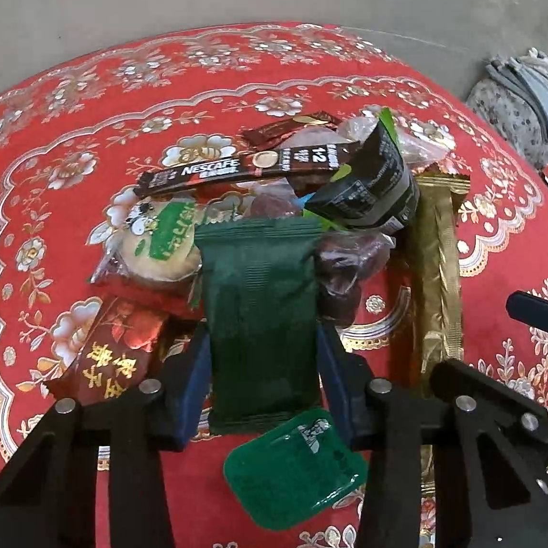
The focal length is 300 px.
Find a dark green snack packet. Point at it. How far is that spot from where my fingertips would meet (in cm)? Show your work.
Where the fingertips would meet: at (263, 330), depth: about 13.1 cm
Dark green snack packet: at (258, 279), depth: about 11.5 cm
Forward = object depth - fingertip depth = 11.5 - 13.1 = -1.6 cm
Right of the fingertips: about -0.2 cm
Down from the fingertips: about -2.5 cm
Distance = sqrt(forward^2 + right^2 + down^2) = sqrt((-1.6)^2 + (-0.2)^2 + (-2.5)^2) = 3.0 cm
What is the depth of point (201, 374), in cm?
9.6
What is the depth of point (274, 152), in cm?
17.1
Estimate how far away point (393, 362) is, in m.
0.14
